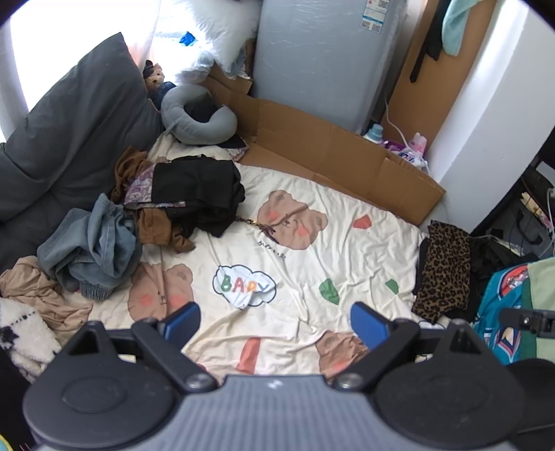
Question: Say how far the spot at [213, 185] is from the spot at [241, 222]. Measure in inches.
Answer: 5.7 inches.

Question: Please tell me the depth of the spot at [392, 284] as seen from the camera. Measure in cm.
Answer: 69.0 centimetres.

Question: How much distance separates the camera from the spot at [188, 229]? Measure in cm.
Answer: 67.2 centimetres.

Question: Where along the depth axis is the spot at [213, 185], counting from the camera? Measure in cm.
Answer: 66.1 centimetres.

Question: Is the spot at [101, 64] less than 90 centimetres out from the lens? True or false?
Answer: True.

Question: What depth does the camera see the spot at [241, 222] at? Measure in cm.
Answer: 74.5 centimetres.

